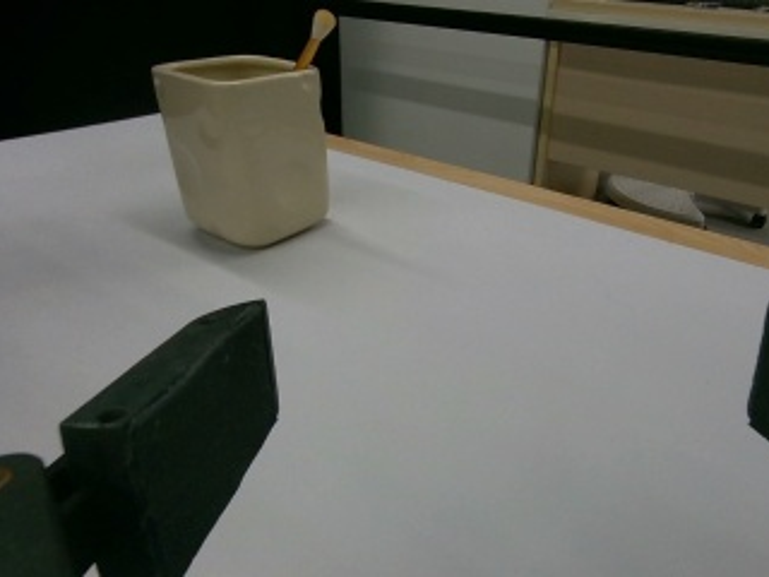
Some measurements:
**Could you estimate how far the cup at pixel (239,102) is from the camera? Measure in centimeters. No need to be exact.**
29 cm

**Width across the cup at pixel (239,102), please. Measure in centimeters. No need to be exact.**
10 cm

